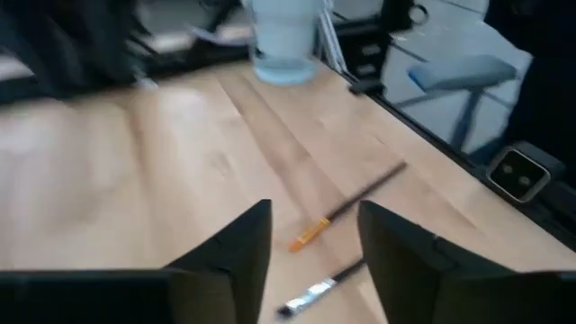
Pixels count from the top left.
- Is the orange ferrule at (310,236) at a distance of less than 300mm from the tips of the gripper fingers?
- Yes.
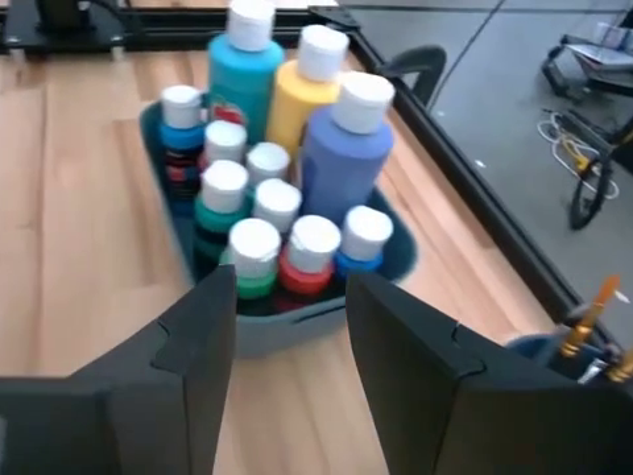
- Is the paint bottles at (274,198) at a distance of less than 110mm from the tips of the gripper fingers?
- No.
